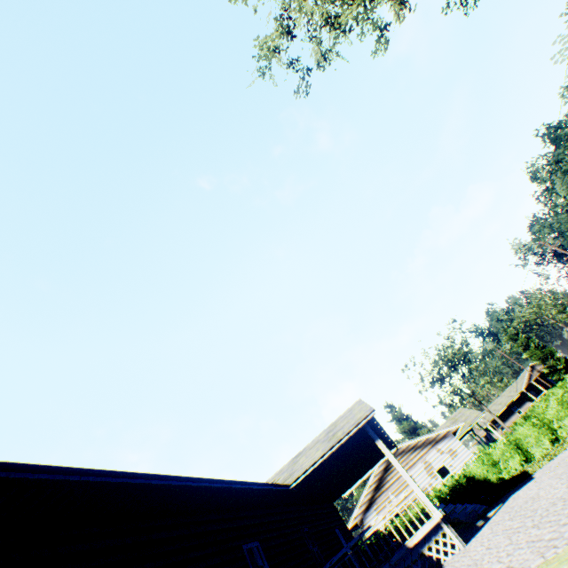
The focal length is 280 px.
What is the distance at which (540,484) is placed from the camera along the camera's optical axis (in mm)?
9289

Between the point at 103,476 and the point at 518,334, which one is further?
the point at 518,334

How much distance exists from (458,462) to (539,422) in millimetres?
6311

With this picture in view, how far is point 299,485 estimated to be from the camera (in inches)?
458

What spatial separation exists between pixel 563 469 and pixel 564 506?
443cm

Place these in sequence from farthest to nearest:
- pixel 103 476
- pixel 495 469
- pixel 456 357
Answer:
pixel 456 357
pixel 495 469
pixel 103 476

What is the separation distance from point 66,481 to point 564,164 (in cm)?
9596

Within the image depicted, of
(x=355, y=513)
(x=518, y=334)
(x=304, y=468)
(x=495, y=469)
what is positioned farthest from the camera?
(x=518, y=334)

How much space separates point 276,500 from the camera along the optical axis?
435 inches

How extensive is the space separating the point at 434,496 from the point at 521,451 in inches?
263

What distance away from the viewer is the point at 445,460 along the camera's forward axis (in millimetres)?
22203

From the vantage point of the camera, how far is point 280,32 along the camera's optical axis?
12.4m

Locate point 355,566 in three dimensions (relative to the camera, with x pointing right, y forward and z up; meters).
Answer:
(3.58, 14.24, -14.18)

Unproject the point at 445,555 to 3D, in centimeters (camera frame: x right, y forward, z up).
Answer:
(528, 930, -888)

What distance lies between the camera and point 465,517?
1100cm

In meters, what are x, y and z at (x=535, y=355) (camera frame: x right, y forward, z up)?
(42.08, 47.50, -11.95)

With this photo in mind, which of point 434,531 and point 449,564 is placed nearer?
point 449,564

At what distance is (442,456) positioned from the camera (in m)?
22.4

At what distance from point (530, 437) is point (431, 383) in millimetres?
23573

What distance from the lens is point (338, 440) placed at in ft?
35.7

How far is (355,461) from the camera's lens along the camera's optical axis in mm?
14953

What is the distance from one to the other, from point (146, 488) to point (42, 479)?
205 centimetres

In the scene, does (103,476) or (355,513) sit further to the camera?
(355,513)
